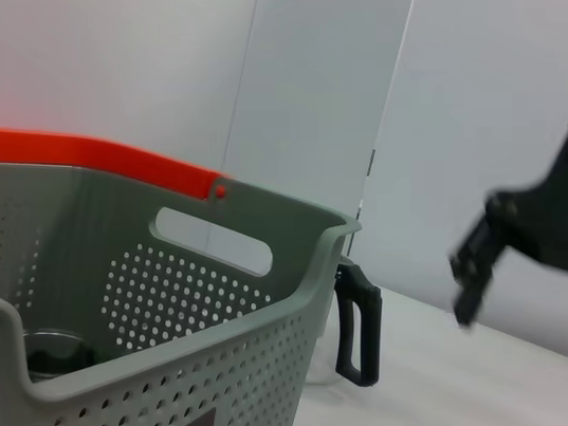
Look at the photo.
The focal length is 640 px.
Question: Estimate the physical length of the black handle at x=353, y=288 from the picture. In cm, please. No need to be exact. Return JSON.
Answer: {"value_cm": 11}

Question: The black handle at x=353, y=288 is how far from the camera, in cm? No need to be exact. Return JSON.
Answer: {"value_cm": 58}

